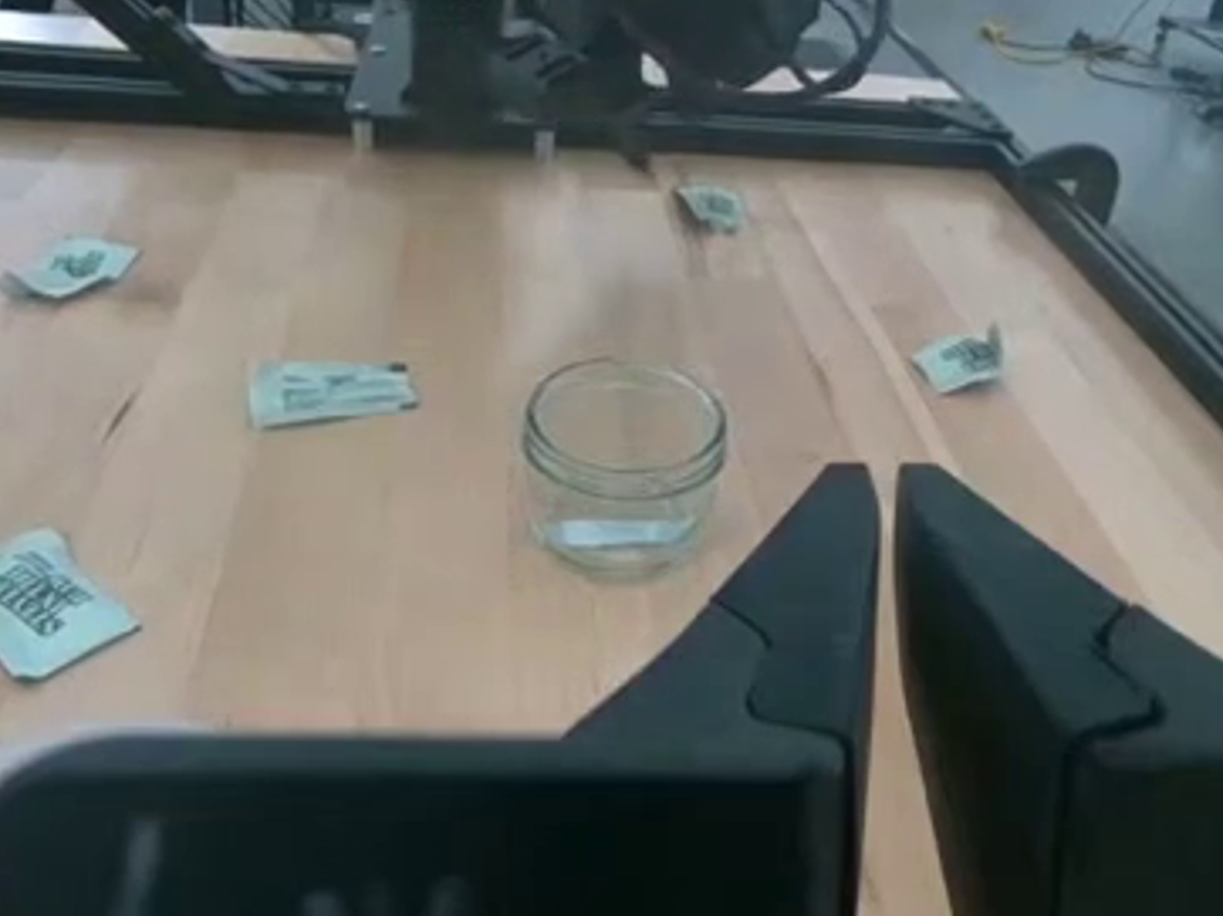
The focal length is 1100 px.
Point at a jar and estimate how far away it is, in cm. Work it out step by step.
Location: (623, 420)
Edges: (625, 363), (625, 572)
Span in pixels = 572 - 363 = 209 px
True span: about 7.7 cm
Distance = focal length * true span / span in pixels = 1100 * 7.7 / 209 = 40.5 cm
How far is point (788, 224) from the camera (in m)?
0.656
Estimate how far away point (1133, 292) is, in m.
0.616
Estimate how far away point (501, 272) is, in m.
0.554
